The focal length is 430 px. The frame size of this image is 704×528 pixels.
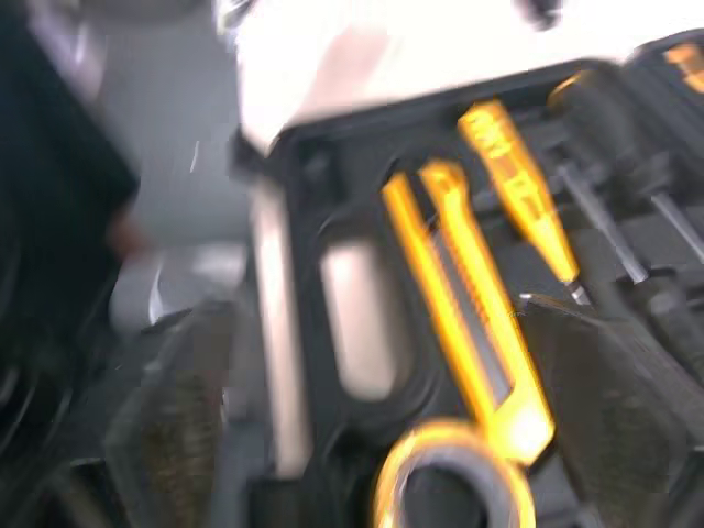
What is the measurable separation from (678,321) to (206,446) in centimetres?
16.3

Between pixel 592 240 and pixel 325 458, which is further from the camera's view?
pixel 592 240

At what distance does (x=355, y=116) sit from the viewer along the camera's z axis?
0.236 m

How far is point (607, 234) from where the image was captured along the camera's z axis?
179mm

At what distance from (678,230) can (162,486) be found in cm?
20.2

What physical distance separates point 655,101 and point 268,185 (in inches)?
7.52

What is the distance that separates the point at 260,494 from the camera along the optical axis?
121mm

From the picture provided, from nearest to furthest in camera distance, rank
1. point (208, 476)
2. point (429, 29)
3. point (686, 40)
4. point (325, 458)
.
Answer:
point (208, 476) < point (325, 458) < point (686, 40) < point (429, 29)

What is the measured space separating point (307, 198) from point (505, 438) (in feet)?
0.434

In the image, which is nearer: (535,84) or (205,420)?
(205,420)

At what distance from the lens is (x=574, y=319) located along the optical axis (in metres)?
0.079

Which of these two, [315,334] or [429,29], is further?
[429,29]

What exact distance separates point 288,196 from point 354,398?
9.7 centimetres

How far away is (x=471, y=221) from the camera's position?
0.628 ft

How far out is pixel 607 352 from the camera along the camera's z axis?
0.069 m

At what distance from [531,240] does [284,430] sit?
0.126m

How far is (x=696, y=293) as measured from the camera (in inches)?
6.36

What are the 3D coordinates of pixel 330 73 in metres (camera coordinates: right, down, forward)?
(-0.013, -0.132, 0.300)

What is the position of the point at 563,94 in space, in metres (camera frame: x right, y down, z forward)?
(0.113, -0.089, 0.226)

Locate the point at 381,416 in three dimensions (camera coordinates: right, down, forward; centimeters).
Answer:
(1.1, 5.2, 14.7)

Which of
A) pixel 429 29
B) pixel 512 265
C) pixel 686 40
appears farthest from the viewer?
pixel 429 29

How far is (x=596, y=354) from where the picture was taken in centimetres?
7.2

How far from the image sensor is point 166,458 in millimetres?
63
